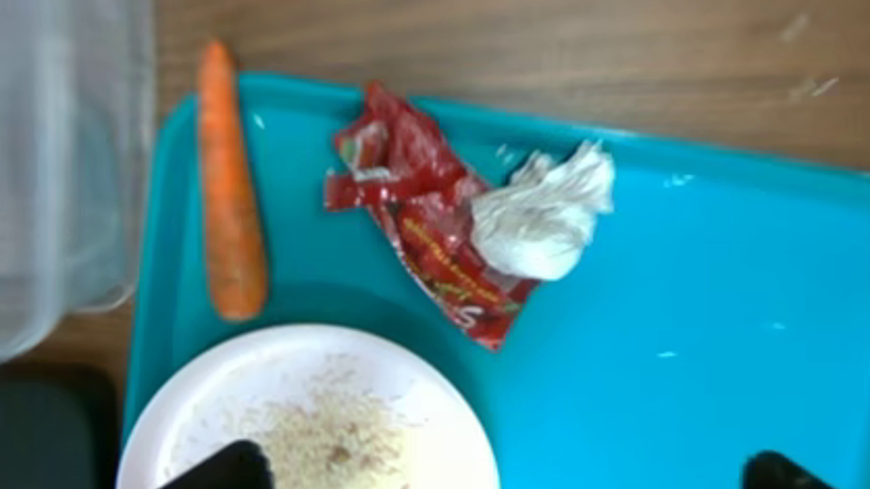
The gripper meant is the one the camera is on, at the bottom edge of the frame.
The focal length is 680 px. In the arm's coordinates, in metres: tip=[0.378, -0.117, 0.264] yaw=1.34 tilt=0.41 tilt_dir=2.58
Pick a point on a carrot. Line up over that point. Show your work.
Carrot: at (236, 240)
Going straight down, the gripper lands at: (438, 278)
Error right in the picture ≈ -0.094 m
Error up in the picture ≈ 0.018 m
Picture right, in the arm's axes = (cos(yaw), sin(yaw)) = (cos(1.34), sin(1.34)) = (0.229, 0.973)
Picture up, in the arm's axes = (-sin(yaw), cos(yaw)) = (-0.973, 0.229)
Move = error right * picture right + error up * picture up = -0.094 * (0.229, 0.973) + 0.018 * (-0.973, 0.229) = (-0.039, -0.087) m
Goal = tip + move = (0.378, -0.117) + (-0.039, -0.087) = (0.339, -0.204) m
Distance to move = sqrt((-0.039)^2 + (-0.087)^2) = 0.095 m
Lined up before the move (within 0.02 m)? 0.095 >= 0.02, so no
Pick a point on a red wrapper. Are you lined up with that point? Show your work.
Red wrapper: at (411, 182)
Going straight down, the gripper lands at: (438, 278)
Error right in the picture ≈ -0.013 m
Error up in the picture ≈ 0.046 m
Picture right, in the arm's axes = (cos(yaw), sin(yaw)) = (cos(1.34), sin(1.34)) = (0.229, 0.973)
Picture up, in the arm's axes = (-sin(yaw), cos(yaw)) = (-0.973, 0.229)
Move = error right * picture right + error up * picture up = -0.013 * (0.229, 0.973) + 0.046 * (-0.973, 0.229) = (-0.048, -0.002) m
Goal = tip + move = (0.378, -0.117) + (-0.048, -0.002) = (0.330, -0.119) m
Distance to move = sqrt((-0.048)^2 + (-0.002)^2) = 0.048 m
Lined up (within 0.02 m)? 0.048 >= 0.02, so no
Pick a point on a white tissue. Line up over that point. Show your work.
White tissue: at (535, 217)
Going straight down, the gripper lands at: (438, 278)
Error right in the picture ≈ 0.045 m
Error up in the picture ≈ 0.030 m
Picture right, in the arm's axes = (cos(yaw), sin(yaw)) = (cos(1.34), sin(1.34)) = (0.229, 0.973)
Picture up, in the arm's axes = (-sin(yaw), cos(yaw)) = (-0.973, 0.229)
Move = error right * picture right + error up * picture up = 0.045 * (0.229, 0.973) + 0.030 * (-0.973, 0.229) = (-0.019, 0.051) m
Goal = tip + move = (0.378, -0.117) + (-0.019, 0.051) = (0.359, -0.066) m
Distance to move = sqrt((-0.019)^2 + 0.051^2) = 0.054 m
Lined up before the move (within 0.02 m)? 0.054 >= 0.02, so no
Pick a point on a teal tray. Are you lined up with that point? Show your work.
Teal tray: at (735, 333)
Going straight down, the gripper lands at: (438, 278)
Error right in the picture ≈ 0.164 m
Error up in the picture ≈ -0.034 m
Picture right, in the arm's axes = (cos(yaw), sin(yaw)) = (cos(1.34), sin(1.34)) = (0.229, 0.973)
Picture up, in the arm's axes = (-sin(yaw), cos(yaw)) = (-0.973, 0.229)
Move = error right * picture right + error up * picture up = 0.164 * (0.229, 0.973) + (-0.034) * (-0.973, 0.229) = (0.071, 0.152) m
Goal = tip + move = (0.378, -0.117) + (0.071, 0.152) = (0.449, 0.035) m
Distance to move = sqrt(0.071^2 + 0.152^2) = 0.168 m
Lined up (within 0.02 m)? 0.168 >= 0.02, so no
